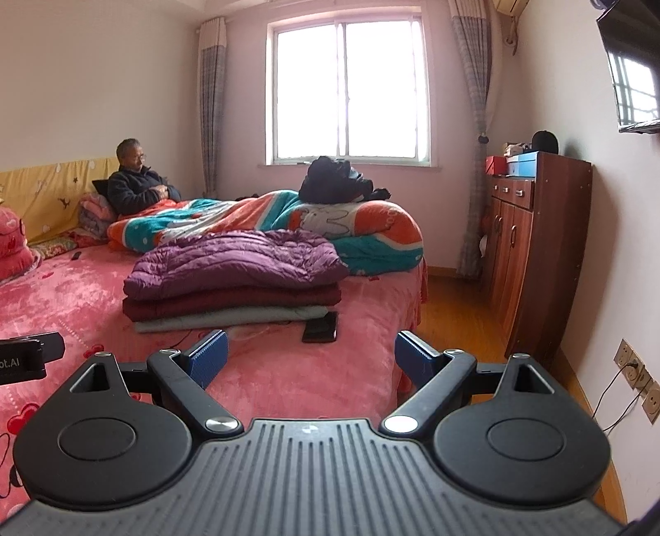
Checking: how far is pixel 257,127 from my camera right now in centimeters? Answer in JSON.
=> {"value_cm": 234}
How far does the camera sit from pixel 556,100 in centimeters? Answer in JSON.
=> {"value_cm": 100}
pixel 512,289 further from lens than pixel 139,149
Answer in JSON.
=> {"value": false}
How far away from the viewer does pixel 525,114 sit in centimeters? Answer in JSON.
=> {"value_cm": 149}
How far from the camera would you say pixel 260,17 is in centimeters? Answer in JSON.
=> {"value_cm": 195}
